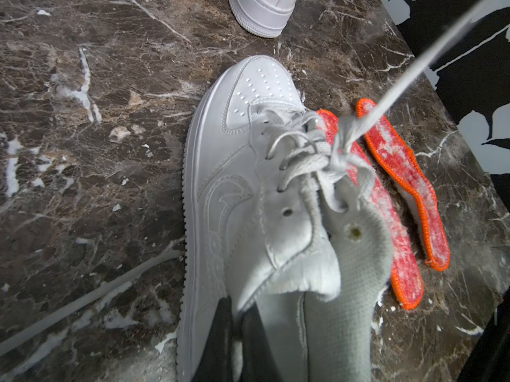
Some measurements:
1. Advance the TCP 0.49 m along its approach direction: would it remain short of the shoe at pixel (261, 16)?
No.
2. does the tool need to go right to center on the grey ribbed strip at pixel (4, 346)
No.
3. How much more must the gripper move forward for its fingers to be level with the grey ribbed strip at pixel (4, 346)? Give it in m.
0.006 m.
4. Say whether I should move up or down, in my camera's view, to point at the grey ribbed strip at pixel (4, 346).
Down.
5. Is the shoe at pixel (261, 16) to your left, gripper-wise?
No.
